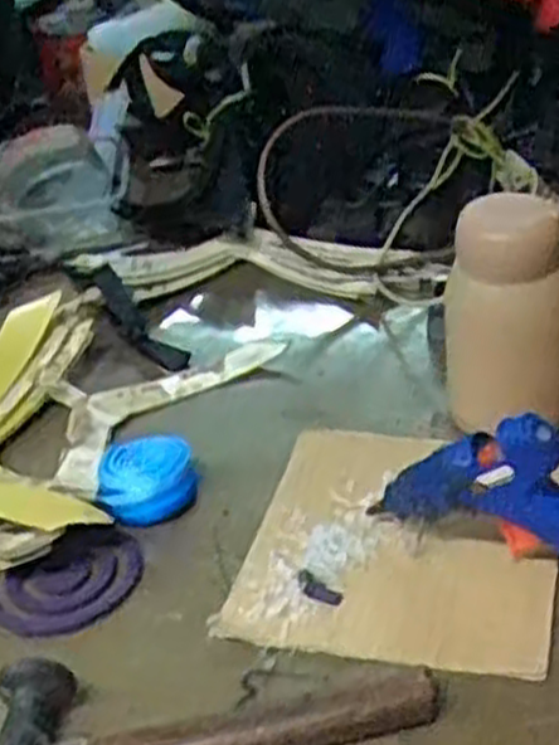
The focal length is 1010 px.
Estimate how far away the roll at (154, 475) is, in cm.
56.3
